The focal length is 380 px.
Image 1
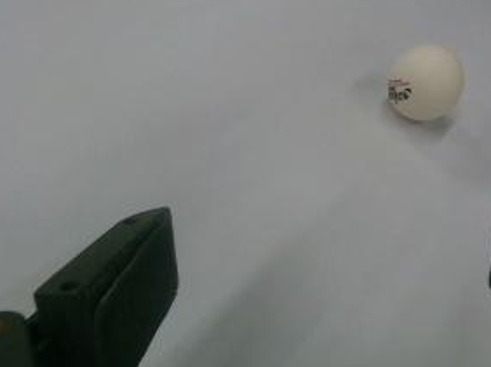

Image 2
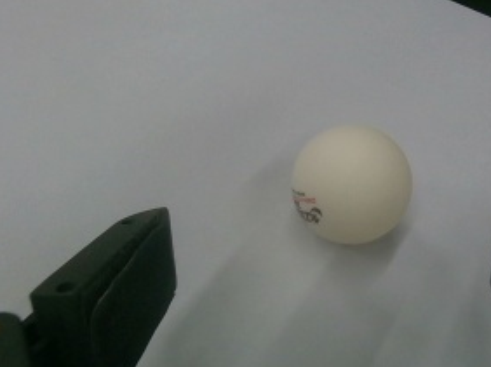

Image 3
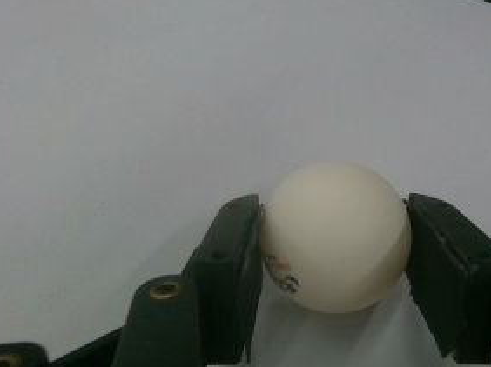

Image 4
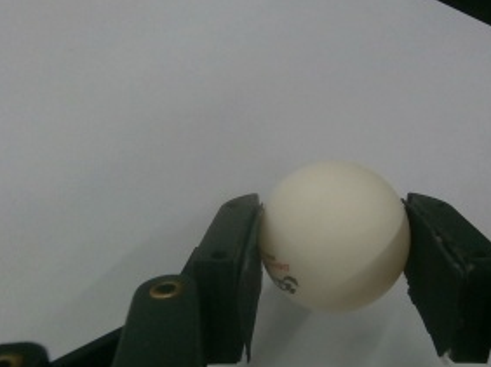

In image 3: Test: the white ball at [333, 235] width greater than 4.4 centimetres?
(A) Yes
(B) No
(B) No
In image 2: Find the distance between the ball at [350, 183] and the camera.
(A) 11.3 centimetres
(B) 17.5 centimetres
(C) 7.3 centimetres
(A) 11.3 centimetres
